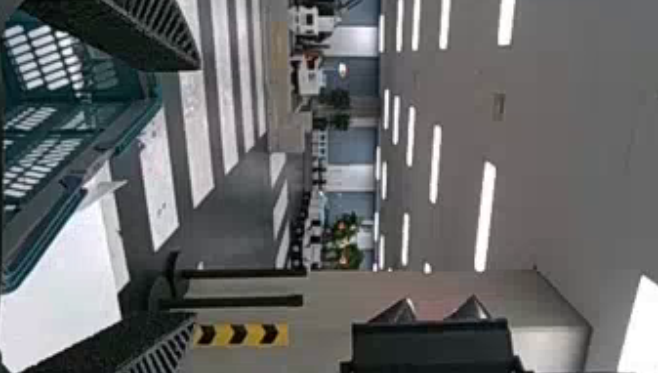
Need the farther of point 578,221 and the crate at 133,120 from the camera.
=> point 578,221
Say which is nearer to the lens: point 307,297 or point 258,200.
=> point 307,297
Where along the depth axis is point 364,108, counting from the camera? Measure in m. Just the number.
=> 13.97
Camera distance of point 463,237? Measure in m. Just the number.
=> 5.17
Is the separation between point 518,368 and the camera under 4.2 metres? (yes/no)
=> yes
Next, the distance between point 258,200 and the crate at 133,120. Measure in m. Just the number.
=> 5.53
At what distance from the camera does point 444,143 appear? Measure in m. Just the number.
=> 6.16
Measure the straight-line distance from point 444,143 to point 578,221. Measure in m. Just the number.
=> 3.59
